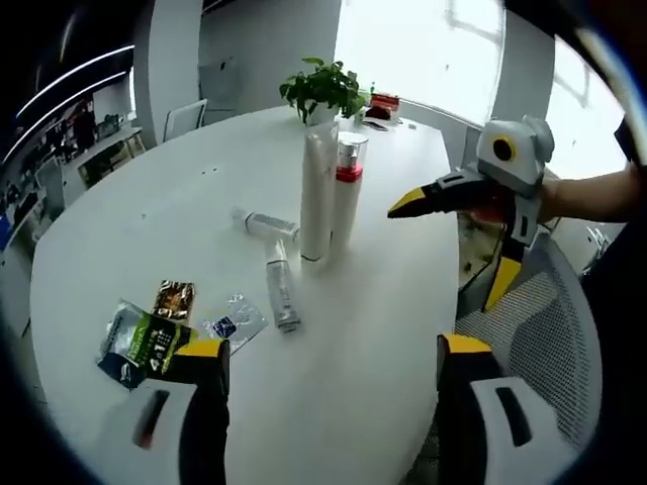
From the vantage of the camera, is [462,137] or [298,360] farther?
[462,137]

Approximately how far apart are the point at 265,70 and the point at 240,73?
45.8 centimetres

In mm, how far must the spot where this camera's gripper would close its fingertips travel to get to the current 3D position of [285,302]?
105

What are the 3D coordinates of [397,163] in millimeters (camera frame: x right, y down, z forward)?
(225, -254, 635)

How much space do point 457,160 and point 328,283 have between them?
2.381 metres

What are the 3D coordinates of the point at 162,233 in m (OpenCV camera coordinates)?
(-0.304, -0.014, 0.305)

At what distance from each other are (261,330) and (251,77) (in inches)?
126.08

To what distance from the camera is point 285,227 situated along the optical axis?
30.6 cm

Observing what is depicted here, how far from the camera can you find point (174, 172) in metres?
0.481

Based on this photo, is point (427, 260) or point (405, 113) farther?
point (405, 113)

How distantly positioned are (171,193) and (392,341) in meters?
0.537

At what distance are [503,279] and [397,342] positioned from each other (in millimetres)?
145

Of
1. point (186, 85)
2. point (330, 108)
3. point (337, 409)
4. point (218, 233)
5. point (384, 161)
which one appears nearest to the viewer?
point (337, 409)

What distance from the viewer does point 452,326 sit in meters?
0.239

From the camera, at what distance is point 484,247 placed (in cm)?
152.4

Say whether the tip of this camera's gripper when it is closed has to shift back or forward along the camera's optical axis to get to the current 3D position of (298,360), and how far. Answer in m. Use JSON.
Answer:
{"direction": "forward", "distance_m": 0.076}

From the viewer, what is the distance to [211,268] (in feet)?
0.893

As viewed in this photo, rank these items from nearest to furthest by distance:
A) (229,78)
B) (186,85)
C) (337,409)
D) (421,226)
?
1. (337,409)
2. (421,226)
3. (186,85)
4. (229,78)

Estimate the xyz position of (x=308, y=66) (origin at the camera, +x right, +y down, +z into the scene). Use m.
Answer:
(-0.230, -2.071, 1.888)

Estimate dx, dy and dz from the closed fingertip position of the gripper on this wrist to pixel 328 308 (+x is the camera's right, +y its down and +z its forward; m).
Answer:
(0.002, 0.031, 0.127)

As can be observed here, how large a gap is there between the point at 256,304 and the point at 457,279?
305 mm

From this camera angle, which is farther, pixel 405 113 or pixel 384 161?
pixel 405 113

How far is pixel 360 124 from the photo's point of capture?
1014mm

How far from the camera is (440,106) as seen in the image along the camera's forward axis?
171.0cm

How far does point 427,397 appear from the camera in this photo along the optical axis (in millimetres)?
171

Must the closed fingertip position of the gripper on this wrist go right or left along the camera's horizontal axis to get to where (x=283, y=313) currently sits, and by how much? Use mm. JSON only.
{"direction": "left", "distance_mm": 44}

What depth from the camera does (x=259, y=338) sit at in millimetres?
212
